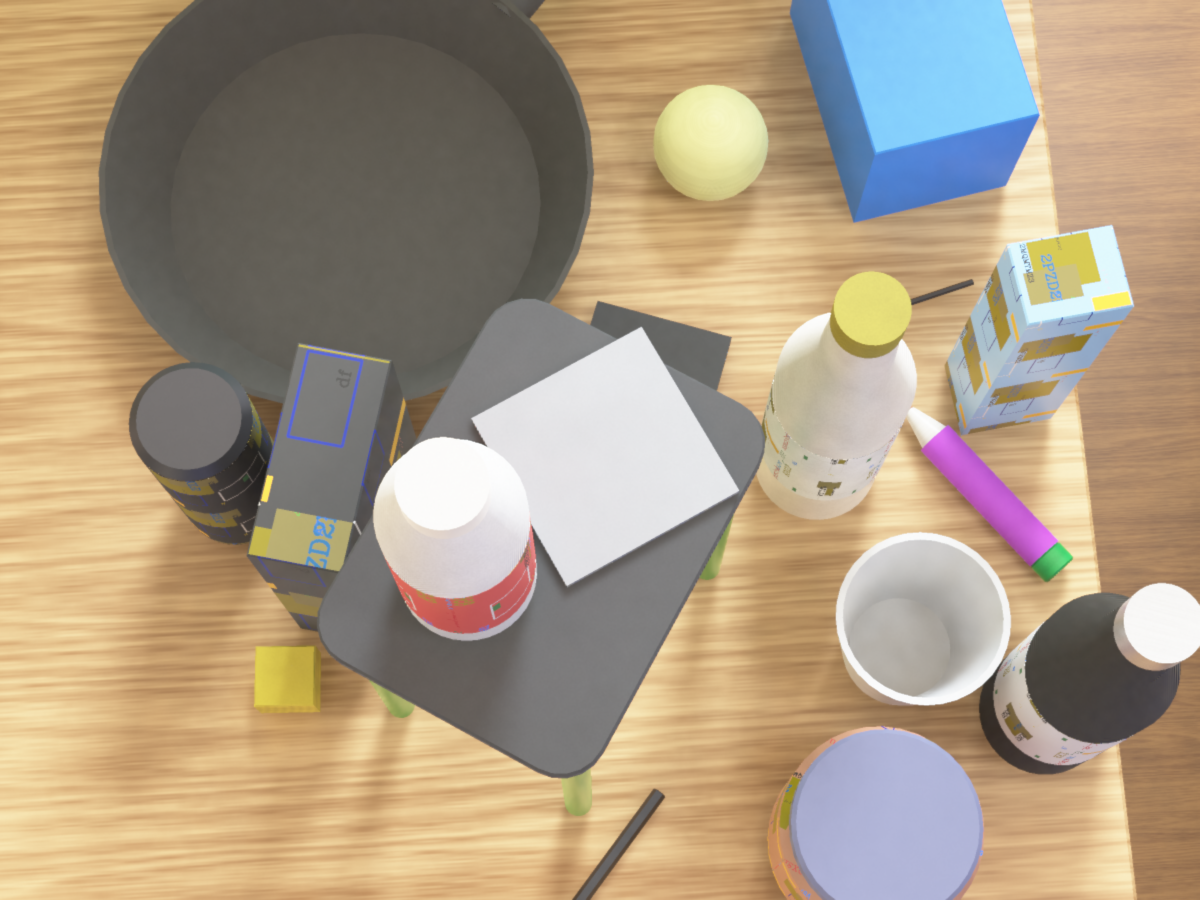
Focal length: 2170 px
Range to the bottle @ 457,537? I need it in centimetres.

69.6

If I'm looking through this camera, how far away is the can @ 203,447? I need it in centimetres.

92.4

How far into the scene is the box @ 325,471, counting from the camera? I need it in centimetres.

88.8

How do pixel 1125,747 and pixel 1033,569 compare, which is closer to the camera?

pixel 1033,569

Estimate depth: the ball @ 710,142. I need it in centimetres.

104.5

